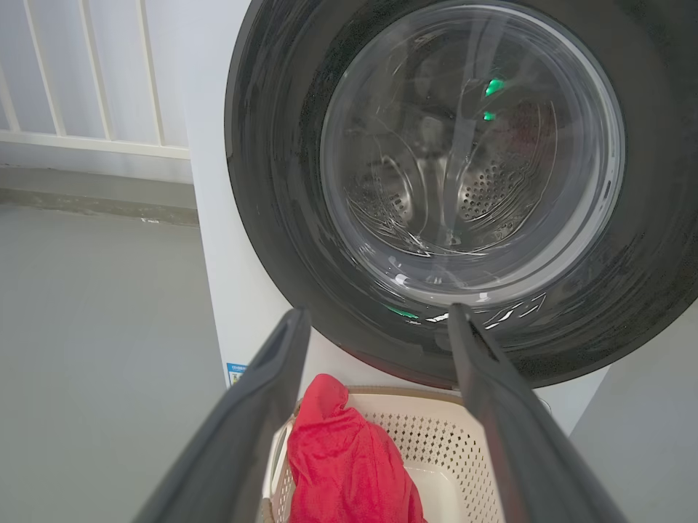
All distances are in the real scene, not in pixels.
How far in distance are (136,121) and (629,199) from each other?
1.312 metres

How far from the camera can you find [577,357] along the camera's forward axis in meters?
0.347

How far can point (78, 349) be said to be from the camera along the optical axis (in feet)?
2.446

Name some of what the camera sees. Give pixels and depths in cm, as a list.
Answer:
- door (653, 181): 30.4 cm
- clothes (347, 465): 42.2 cm
- white railing (70, 142): 118.8 cm

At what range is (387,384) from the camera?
533mm

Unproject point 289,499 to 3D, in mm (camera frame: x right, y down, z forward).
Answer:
(-68, 273, 421)

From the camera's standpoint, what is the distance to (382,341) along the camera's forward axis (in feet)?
1.461

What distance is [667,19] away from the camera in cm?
24.1

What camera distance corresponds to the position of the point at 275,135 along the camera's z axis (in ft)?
1.194

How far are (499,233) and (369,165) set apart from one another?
0.180 metres

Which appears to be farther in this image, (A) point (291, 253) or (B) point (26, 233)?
(B) point (26, 233)

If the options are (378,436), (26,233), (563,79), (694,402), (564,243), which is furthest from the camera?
(26,233)

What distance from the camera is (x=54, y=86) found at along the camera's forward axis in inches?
44.20

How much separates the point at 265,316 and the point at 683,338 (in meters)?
1.077

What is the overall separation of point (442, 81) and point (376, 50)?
0.074 m

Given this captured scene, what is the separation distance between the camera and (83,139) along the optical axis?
1.181m

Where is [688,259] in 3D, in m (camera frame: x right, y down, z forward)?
(0.309, -0.001, 0.289)

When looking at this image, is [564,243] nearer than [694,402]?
Yes
